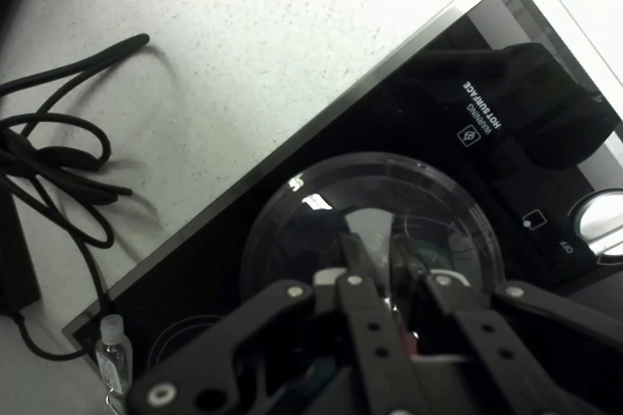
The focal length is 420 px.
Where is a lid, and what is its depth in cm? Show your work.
Position in the image: (374, 195)
Edge pixels: (252, 227), (487, 219)
Apparent size = sqrt((487 - 252)**2 + (227 - 219)**2) = 235 px
True size ~ 9.9 cm
Depth = focal length * true size / apparent size = 420 * 9.9 / 235 = 17.7 cm
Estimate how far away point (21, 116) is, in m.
0.318
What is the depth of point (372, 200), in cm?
17.9
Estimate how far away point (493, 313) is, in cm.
10.3
